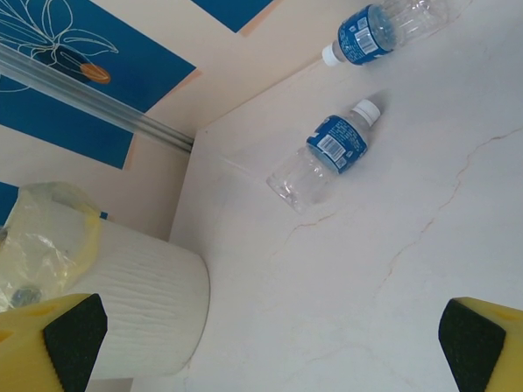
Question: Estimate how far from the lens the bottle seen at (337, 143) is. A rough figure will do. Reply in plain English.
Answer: The depth of the bottle seen at (337, 143) is 40 cm.

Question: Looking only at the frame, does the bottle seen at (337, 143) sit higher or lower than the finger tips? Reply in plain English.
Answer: In the frame, the bottle seen at (337, 143) appears higher than the finger tips.

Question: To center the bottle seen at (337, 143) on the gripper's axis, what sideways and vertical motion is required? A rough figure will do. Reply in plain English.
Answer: To center the bottle seen at (337, 143) on the tool axis, the gripper moves 8 cm to the right and 6 cm down.

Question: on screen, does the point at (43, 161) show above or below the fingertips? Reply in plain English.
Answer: In the image, the point at (43, 161) is above the fingertips.

